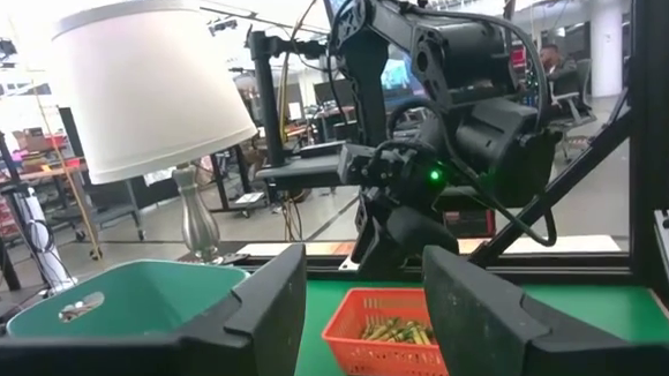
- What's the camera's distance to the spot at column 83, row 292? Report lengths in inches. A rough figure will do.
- Approximately 21 inches.
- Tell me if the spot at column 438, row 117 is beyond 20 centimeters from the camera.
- yes
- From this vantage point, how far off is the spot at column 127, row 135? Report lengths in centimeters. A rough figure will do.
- Approximately 47 centimeters.
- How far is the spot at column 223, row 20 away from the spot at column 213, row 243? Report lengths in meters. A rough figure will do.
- The distance is about 4.17 meters.
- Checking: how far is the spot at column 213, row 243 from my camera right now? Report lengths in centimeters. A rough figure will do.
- Maybe 62 centimeters.
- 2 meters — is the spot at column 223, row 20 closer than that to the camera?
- no
